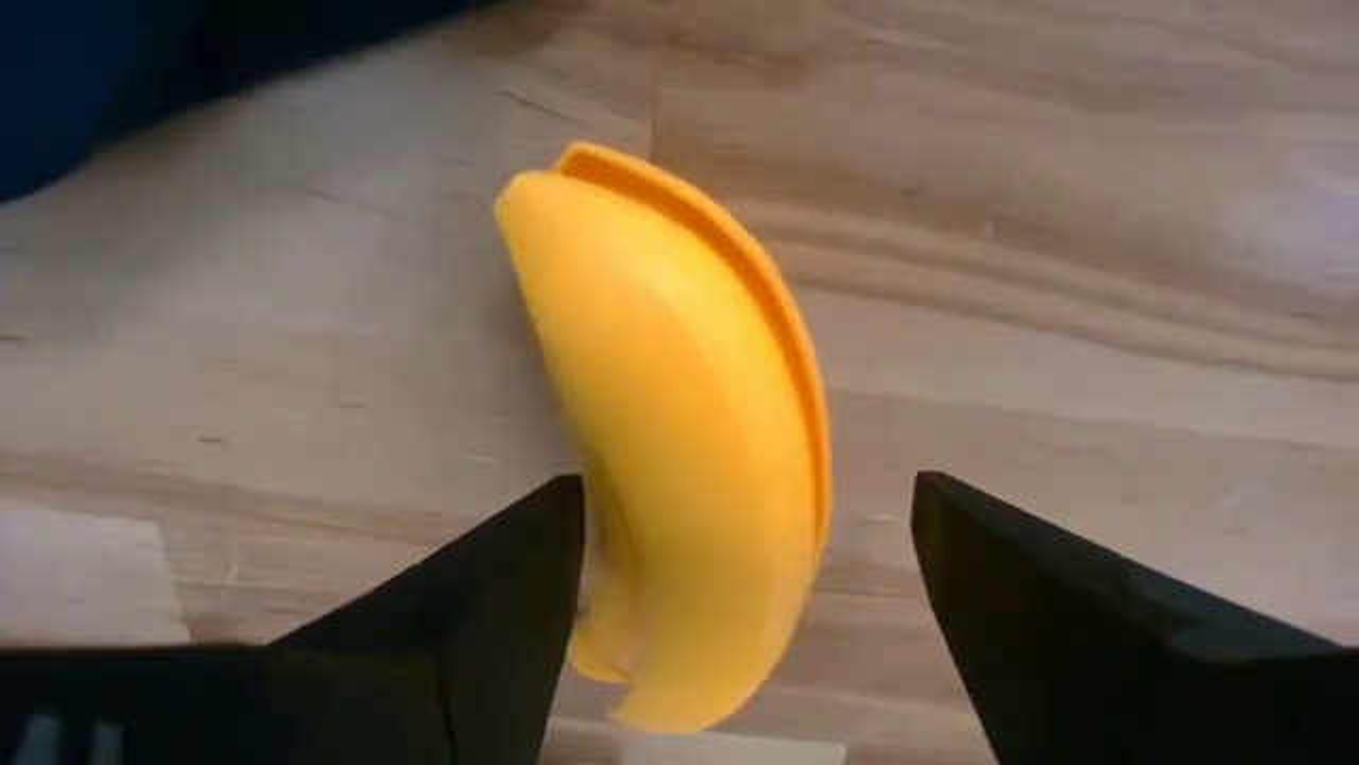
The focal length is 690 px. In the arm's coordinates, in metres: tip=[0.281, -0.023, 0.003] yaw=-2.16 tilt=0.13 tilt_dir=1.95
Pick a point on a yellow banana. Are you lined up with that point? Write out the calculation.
Yellow banana: at (680, 468)
Going straight down, the gripper lands at: (758, 503)
Gap right in the picture: about -0.012 m
Gap up in the picture: about 0.012 m
Picture right, in the arm's axes = (cos(yaw), sin(yaw)) = (cos(-2.16), sin(-2.16)) = (-0.556, -0.831)
Picture up, in the arm's axes = (-sin(yaw), cos(yaw)) = (0.831, -0.556)
Move = gap right * picture right + gap up * picture up = -0.012 * (-0.556, -0.831) + 0.012 * (0.831, -0.556) = (0.017, 0.003) m
Target = tip + move = (0.281, -0.023) + (0.017, 0.003) = (0.298, -0.020) m
Distance to move = sqrt(0.017^2 + 0.003^2) = 0.017 m
Lined up (within 0.02 m)? 0.017 < 0.02, so yes
